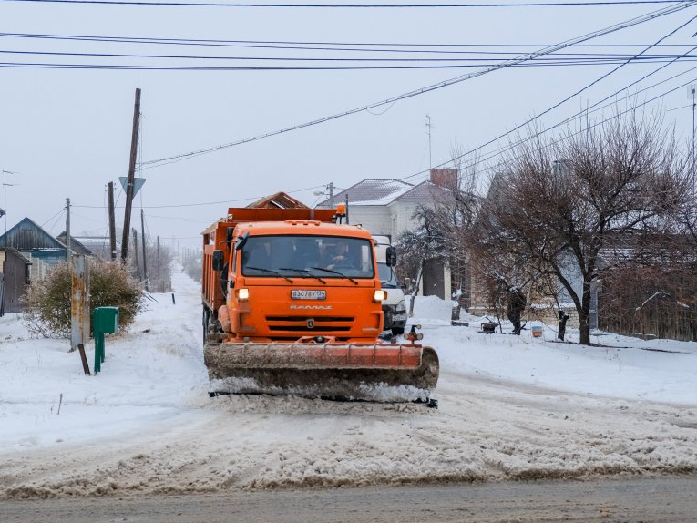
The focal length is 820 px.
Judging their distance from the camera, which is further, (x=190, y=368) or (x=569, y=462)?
(x=190, y=368)

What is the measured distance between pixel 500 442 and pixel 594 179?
38.6 feet

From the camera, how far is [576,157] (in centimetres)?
1876

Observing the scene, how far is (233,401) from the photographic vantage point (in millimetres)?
10459

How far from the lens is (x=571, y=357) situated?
57.7 feet

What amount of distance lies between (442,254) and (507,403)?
22733 millimetres

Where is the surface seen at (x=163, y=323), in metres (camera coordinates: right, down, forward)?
(-6.22, 2.10, 27.51)

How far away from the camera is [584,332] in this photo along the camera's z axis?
19921mm

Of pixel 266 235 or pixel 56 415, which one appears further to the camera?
pixel 266 235

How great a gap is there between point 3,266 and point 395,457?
121 ft

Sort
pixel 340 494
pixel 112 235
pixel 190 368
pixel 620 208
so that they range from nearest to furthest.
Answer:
pixel 340 494 < pixel 190 368 < pixel 620 208 < pixel 112 235

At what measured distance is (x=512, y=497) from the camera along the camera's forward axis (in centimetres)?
616

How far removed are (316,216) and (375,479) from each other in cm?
900

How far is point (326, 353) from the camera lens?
988 centimetres

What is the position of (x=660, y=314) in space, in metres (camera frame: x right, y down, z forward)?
(8.38, 1.43, 22.31)

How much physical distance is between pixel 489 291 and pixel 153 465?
16199mm

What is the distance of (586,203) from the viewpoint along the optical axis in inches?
731

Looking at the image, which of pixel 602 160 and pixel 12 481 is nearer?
pixel 12 481

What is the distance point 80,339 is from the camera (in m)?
12.8

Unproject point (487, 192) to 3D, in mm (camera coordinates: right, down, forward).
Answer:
(3807, -1879, 22561)

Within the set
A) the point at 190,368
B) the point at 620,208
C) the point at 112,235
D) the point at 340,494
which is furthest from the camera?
the point at 112,235

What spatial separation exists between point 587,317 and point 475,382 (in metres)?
6.43

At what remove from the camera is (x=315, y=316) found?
1130 centimetres
